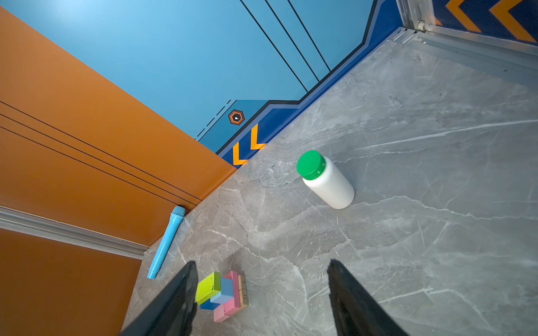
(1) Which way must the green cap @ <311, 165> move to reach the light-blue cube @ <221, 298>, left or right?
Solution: left
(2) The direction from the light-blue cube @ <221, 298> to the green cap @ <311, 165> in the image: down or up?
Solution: up
